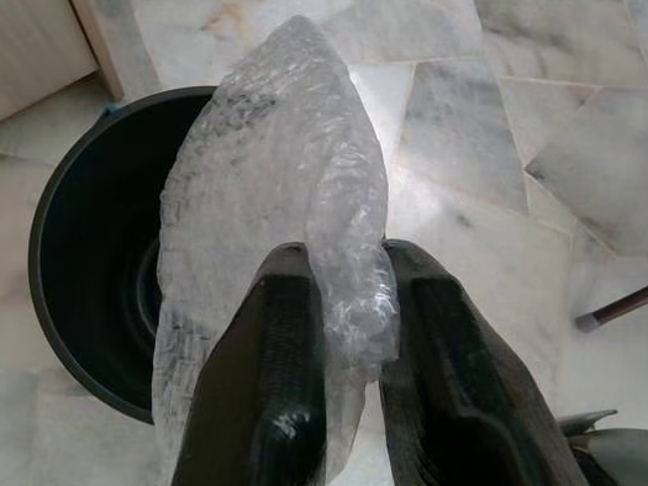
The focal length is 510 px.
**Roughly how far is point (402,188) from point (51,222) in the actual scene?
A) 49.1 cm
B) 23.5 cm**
A)

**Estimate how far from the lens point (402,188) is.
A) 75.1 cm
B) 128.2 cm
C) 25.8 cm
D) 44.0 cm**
A)

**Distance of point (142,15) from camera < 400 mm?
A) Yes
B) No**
B)

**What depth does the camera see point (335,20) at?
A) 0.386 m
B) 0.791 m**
B)

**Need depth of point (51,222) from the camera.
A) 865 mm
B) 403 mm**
B)

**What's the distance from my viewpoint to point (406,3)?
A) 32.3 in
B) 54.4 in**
A)

